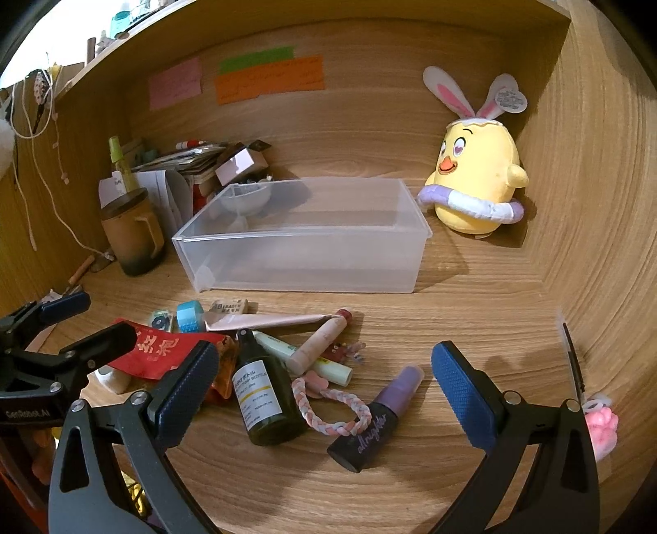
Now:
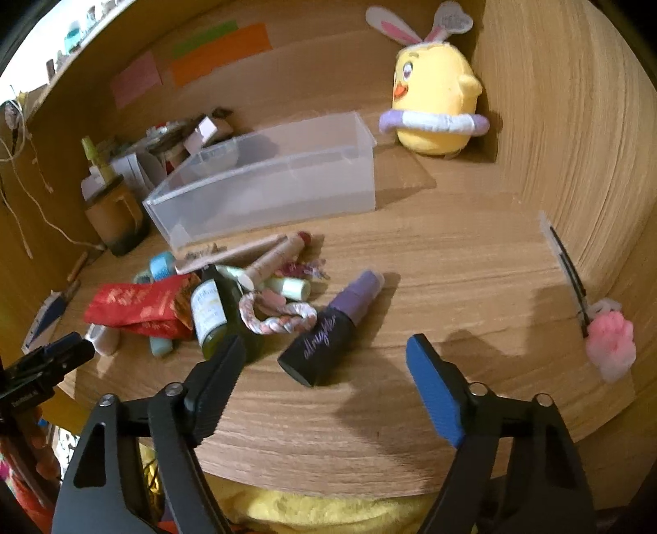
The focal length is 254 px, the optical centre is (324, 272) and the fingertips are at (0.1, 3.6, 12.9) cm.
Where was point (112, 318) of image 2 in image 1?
[131, 365]
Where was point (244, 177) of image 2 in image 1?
[287, 237]
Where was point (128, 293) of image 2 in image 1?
[150, 340]
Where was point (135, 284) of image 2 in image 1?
[157, 329]
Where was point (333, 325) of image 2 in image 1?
[383, 422]
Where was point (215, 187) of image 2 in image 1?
[252, 239]
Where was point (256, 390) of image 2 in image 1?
[296, 468]
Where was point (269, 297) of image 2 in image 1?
[313, 379]
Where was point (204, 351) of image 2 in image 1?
[253, 434]
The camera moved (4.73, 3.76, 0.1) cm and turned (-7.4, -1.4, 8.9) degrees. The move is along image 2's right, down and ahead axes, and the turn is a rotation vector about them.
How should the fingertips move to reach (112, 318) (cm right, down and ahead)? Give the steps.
Same point in image 1: (131, 365)
Lens distortion: too large to triangulate
Depth ≈ 16.5 cm
Right of the camera ≈ -18.9 cm
Down from the camera ≈ 4.1 cm
Offset = (right, down, depth) - fingertips = (-18.9, 4.1, 16.5) - (0.1, 3.6, 12.9) = (-19.0, 0.5, 3.6) cm
If I closed now, would that point be between the fingertips? no
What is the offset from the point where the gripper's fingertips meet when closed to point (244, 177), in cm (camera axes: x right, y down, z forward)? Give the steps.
Same point in image 1: (287, 237)
Lens distortion: too large to triangulate
Depth ≈ 22.1 cm
Right of the camera ≈ -7.5 cm
Down from the camera ≈ -9.1 cm
Offset = (right, down, depth) - fingertips = (-7.5, -9.1, 22.1) - (0.1, 3.6, 12.9) = (-7.6, -12.7, 9.2) cm
If I closed now, would that point be between the fingertips? no
